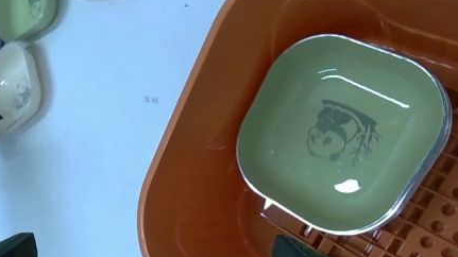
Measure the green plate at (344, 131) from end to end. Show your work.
Real span ≈ 14.6 cm
Edges: (300, 219), (385, 50)
Span in the image = √((385 − 300)² + (219 − 50)²) = 189 px
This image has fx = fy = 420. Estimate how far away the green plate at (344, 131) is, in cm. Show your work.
Depth = focal length × real span ÷ span in the image = 420 × 14.6 ÷ 189 = 32.4 cm
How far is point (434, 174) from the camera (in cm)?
35.0
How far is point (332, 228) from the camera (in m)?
0.335
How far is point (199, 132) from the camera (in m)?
0.345
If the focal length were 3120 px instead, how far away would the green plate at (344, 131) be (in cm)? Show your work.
Depth = focal length × real span ÷ span in the image = 3120 × 14.6 ÷ 189 = 241.0 cm
